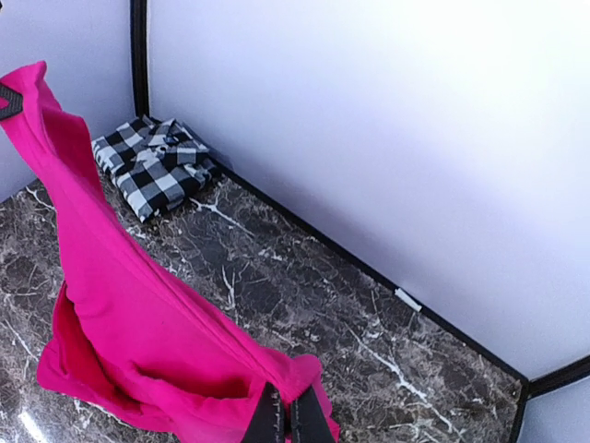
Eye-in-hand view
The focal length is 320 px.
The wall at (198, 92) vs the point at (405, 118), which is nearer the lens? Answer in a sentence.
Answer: The point at (405, 118) sits closer.
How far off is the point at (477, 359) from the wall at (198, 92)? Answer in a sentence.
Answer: I'd say 79.7 cm.
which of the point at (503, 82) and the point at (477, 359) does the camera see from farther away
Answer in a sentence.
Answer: The point at (477, 359) is deeper.
